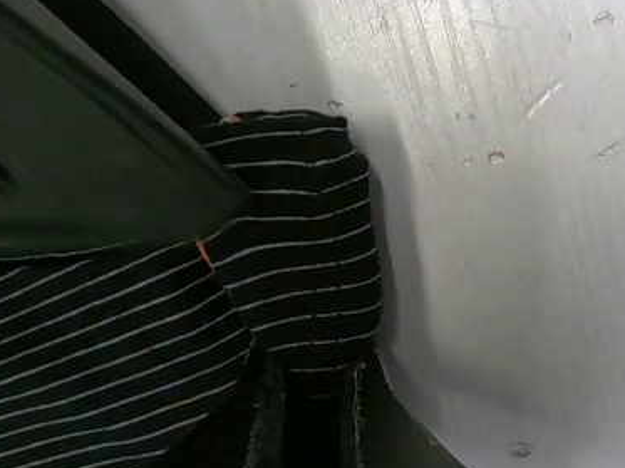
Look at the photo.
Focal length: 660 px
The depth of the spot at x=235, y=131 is 14.0 cm.
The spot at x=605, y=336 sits 12.8 cm from the camera.
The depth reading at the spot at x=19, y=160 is 10.4 cm.
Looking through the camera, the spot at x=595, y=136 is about 12.0 cm away.
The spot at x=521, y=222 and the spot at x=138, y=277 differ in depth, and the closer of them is the spot at x=521, y=222.
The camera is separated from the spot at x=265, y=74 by 14.6 cm.
